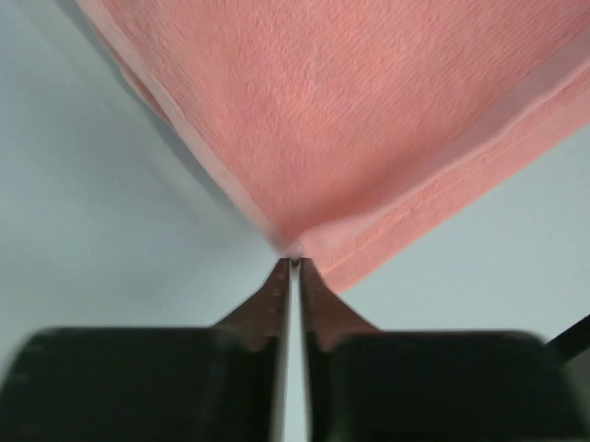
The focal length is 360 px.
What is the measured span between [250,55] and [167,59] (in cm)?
3.3

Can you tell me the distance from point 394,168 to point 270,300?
4.40 inches

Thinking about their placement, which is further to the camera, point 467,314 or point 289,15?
point 467,314

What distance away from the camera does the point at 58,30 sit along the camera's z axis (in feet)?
0.492

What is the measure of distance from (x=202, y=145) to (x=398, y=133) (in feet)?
0.305

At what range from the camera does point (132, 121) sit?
0.541 ft

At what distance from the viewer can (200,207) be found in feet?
0.600

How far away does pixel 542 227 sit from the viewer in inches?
8.61

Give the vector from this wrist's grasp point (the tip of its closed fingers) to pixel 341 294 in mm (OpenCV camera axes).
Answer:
(28, 25, 60)

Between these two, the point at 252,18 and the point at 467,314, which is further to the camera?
the point at 467,314

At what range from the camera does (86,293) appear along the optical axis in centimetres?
18.9

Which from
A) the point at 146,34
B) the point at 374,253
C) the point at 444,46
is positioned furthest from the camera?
the point at 374,253

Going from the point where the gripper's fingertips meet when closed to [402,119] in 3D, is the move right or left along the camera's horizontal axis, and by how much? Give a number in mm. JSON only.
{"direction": "right", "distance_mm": 53}

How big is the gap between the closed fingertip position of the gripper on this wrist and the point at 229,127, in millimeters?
65

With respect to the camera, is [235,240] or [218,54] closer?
[218,54]

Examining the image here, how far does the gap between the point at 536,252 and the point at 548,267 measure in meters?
0.016

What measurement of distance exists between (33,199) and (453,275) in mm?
231

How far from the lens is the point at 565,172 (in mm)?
208

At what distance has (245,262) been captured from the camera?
196mm

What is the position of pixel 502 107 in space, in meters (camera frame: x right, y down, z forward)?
(0.104, -0.057, 0.180)

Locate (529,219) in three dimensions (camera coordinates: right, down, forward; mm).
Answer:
(140, 0, 215)

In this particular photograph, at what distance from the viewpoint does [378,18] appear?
15.7cm

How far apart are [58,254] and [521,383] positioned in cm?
20.5

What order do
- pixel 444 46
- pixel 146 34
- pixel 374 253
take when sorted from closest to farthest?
1. pixel 146 34
2. pixel 444 46
3. pixel 374 253

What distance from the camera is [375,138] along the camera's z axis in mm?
173

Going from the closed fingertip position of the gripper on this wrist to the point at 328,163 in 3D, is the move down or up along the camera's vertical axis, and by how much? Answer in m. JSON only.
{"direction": "up", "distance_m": 0.045}

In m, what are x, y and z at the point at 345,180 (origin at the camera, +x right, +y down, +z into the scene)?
(0.024, -0.020, 0.178)
